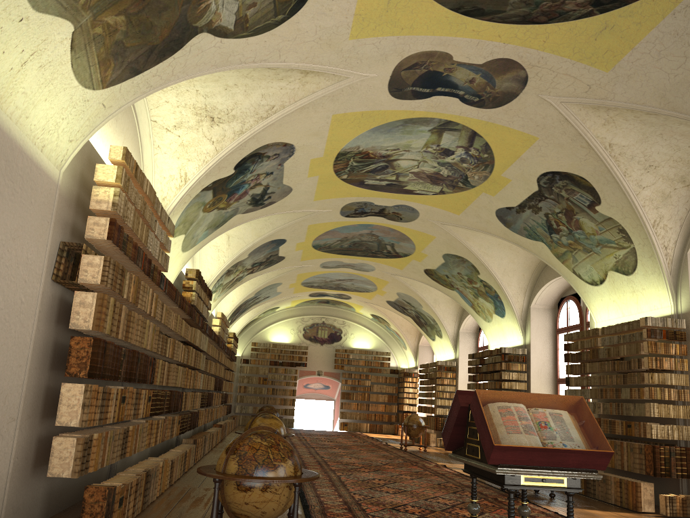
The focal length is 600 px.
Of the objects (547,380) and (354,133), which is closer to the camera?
(354,133)

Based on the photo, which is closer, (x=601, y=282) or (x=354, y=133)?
(x=354, y=133)

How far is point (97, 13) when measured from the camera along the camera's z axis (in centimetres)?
609

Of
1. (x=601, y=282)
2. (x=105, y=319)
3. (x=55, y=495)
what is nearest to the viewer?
(x=105, y=319)

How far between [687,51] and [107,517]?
9886 mm

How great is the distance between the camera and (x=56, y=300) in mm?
7530

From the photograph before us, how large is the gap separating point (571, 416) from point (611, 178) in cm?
739

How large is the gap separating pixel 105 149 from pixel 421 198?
9.72m

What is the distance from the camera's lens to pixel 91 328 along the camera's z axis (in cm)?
721

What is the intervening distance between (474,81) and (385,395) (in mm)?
27520

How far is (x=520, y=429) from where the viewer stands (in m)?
6.10

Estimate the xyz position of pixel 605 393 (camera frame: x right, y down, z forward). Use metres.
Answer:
(5.90, 3.04, 13.56)

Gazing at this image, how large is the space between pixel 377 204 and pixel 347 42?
8682 millimetres

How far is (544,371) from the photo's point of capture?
1986cm

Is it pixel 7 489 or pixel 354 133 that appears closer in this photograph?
pixel 7 489

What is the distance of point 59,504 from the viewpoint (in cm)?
825

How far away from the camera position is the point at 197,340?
16.2 metres

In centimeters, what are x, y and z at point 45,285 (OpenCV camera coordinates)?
(-357, 32, 714)

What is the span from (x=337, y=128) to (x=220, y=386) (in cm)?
1554

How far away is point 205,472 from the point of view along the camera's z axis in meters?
5.86

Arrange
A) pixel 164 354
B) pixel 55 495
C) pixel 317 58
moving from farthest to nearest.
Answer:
1. pixel 164 354
2. pixel 317 58
3. pixel 55 495

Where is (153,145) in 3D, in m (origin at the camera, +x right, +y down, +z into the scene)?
(-3.56, -2.10, 11.19)

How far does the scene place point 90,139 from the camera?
8.34 m
